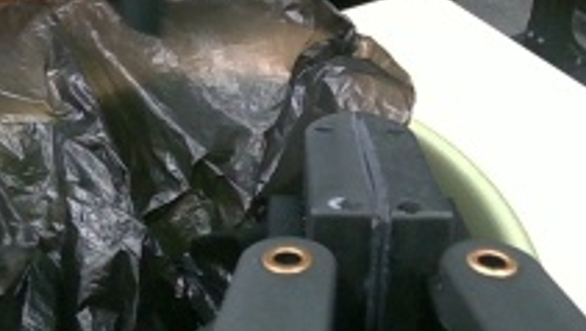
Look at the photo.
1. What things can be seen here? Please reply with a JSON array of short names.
["black plastic bag", "dark gripper", "pale green curved rim", "white surface"]
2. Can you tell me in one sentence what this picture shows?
A dark gripper with copper-coloured rings on its fingers is next to a crumpled, shiny black plastic bag, with a pale green curved rim and a white surface behind.
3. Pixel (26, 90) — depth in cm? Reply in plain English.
The range from the camera to pixel (26, 90) is 19.4 cm.
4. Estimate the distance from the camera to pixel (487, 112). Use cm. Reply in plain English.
From the look of it, pixel (487, 112) is 53.7 cm from the camera.
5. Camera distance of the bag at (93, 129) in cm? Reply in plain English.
Measured from the camera, the bag at (93, 129) is 18.8 cm away.
